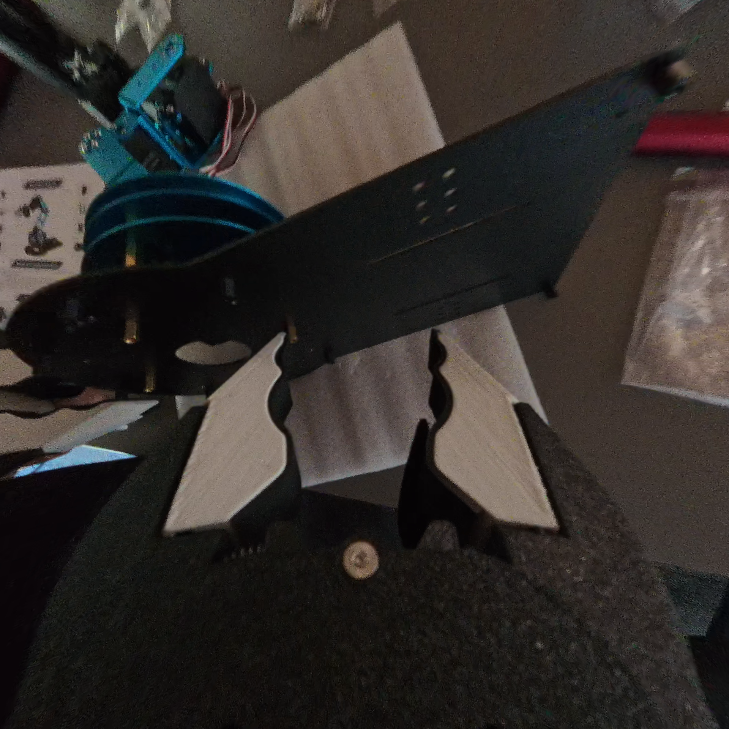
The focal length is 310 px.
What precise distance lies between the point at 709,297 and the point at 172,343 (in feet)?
0.952

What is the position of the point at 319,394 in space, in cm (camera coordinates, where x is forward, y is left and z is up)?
(24.1, 3.6, -2.4)

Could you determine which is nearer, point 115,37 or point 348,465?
point 348,465

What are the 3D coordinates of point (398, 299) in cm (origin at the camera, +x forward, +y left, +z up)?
(16.6, -1.8, 3.6)

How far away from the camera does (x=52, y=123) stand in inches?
14.18

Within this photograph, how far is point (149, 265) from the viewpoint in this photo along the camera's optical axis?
0.346 ft

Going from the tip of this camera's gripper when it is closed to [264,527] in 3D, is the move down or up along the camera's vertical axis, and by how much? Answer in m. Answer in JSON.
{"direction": "down", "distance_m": 0.051}

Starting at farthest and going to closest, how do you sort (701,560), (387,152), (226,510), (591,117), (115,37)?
(115,37), (387,152), (701,560), (591,117), (226,510)

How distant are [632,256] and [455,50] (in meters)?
0.186

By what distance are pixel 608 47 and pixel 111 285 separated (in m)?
0.301

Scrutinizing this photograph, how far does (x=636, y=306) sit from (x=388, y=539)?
0.736 ft

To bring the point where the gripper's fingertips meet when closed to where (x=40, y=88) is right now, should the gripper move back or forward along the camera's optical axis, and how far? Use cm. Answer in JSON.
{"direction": "forward", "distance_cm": 21.6}

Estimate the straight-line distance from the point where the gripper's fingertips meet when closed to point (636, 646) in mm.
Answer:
128

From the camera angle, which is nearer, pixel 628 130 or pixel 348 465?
pixel 628 130

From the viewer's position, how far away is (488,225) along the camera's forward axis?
4.94 inches

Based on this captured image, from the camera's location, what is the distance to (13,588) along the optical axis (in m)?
0.197

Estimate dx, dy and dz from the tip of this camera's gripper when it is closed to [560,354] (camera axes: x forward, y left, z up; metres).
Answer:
(0.041, -0.124, -0.009)

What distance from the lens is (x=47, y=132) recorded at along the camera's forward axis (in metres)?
0.363

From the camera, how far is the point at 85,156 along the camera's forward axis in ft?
0.711

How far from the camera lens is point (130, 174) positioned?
0.199 meters

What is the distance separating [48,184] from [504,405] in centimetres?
54.4

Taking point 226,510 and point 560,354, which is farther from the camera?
point 560,354

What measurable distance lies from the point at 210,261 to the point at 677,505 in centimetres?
26.8

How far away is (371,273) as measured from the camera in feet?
0.455

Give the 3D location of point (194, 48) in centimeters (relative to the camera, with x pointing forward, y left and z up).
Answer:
(29.2, 16.2, 30.1)

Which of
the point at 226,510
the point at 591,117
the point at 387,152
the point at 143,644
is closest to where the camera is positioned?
the point at 143,644

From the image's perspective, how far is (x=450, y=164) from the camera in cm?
9.4
